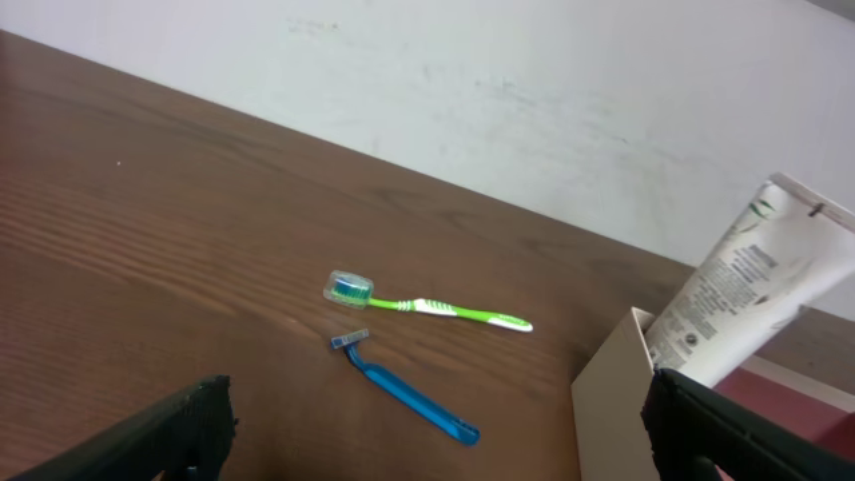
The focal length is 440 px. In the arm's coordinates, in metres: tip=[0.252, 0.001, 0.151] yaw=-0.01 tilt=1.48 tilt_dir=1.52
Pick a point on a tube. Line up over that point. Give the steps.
Tube: pixel (746, 290)
Going straight down, the gripper lands: below the picture
Gap right in the picture ≈ 0.190 m
Gap up in the picture ≈ 0.126 m
Picture right, in the arm's axes = (cos(yaw), sin(yaw)) = (cos(-0.01), sin(-0.01)) = (1.000, -0.010)
Picture up, in the arm's axes = (-sin(yaw), cos(yaw)) = (0.010, 1.000)
Move = gap right × picture right + gap up × picture up = 0.190 × (1.000, -0.010) + 0.126 × (0.010, 1.000) = (0.191, 0.124) m
Target = tip + move = (0.252, 0.001) + (0.191, 0.124) = (0.443, 0.125) m
Length of the move = √(0.191² + 0.124²) = 0.228 m
Lined up before the move (within 0.02 m)? 0.228 ≥ 0.02, so no
